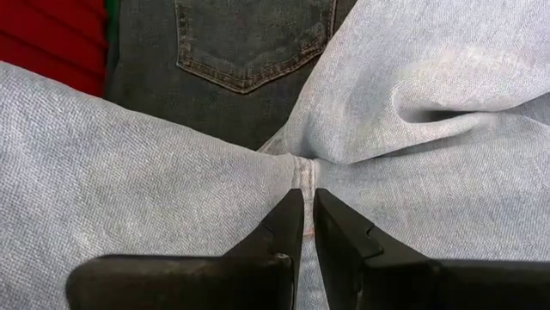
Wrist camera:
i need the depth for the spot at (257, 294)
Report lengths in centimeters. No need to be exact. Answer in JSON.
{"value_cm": 4}
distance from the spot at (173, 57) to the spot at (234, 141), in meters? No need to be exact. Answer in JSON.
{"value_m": 0.09}
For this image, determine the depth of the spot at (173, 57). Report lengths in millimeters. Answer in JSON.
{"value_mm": 220}
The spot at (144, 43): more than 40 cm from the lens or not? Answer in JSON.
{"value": false}
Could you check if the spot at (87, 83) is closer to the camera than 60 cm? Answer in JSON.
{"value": true}
